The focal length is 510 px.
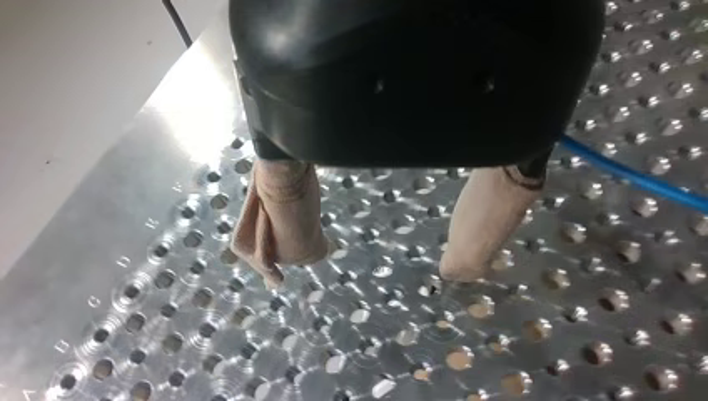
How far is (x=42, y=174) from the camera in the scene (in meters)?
1.22

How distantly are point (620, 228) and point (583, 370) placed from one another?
2.22 inches

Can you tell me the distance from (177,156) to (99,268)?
0.202ft

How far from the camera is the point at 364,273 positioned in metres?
0.20

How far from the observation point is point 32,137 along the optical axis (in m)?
1.29

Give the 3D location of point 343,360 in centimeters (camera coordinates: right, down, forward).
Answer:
(-0.6, 5.2, 18.4)

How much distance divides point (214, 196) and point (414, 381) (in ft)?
0.39

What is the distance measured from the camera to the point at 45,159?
124.6 centimetres

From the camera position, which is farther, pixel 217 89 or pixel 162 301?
pixel 217 89

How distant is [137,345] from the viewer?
0.20 meters

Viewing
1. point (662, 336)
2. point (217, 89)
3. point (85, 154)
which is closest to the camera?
point (662, 336)

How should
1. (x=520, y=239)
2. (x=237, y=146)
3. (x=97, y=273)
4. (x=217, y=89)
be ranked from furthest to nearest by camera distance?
1. (x=217, y=89)
2. (x=237, y=146)
3. (x=97, y=273)
4. (x=520, y=239)

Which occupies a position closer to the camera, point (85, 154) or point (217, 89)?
point (217, 89)

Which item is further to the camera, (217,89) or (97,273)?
(217,89)

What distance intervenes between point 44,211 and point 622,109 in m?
1.27

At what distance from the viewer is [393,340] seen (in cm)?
18.4

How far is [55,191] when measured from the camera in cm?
119.1

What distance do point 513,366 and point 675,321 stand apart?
2.22 inches

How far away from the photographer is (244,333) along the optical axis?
0.20m

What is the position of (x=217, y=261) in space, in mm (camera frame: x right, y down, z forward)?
(-59, 19, 212)

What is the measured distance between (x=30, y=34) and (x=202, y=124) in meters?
1.62

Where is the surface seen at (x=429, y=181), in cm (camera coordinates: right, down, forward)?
(3.0, -1.5, 21.4)

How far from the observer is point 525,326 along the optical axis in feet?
0.59
